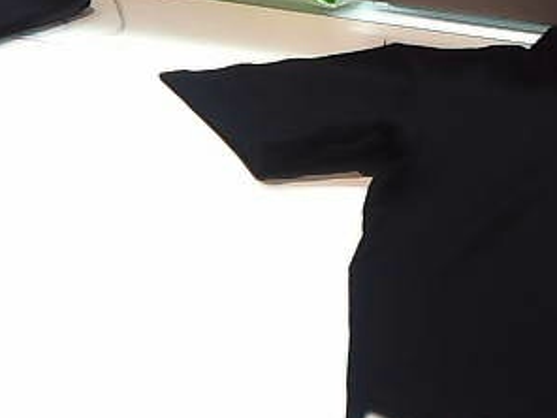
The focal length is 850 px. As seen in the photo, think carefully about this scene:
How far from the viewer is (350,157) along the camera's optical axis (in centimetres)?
51.5

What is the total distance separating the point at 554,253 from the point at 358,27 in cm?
34.8

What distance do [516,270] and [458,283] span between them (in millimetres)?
36

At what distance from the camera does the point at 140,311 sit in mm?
382

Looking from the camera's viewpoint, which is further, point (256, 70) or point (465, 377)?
point (256, 70)

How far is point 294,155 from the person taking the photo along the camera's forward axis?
51.2 centimetres

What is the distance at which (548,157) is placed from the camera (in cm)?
53.2

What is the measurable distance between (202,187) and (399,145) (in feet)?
0.432

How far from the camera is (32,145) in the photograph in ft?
1.647

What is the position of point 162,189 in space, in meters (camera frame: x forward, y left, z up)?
(0.471, 0.061, 0.011)

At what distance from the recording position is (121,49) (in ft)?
2.092

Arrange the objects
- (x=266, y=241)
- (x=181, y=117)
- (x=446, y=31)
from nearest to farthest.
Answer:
(x=266, y=241) < (x=181, y=117) < (x=446, y=31)

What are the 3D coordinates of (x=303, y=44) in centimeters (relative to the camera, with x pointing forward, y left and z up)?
(68.2, -2.0, 13.2)

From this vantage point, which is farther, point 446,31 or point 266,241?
point 446,31

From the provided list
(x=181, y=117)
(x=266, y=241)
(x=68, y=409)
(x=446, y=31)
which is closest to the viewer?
(x=68, y=409)

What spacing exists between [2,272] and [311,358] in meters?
0.145

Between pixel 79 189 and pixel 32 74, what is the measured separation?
0.157 meters

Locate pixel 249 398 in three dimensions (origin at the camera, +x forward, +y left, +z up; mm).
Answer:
(340, 11, -73)

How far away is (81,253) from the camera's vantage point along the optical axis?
1.363ft

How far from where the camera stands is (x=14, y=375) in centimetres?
34.5

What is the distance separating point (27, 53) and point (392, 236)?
0.312m

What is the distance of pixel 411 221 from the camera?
0.459 meters

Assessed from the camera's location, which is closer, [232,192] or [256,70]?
[232,192]
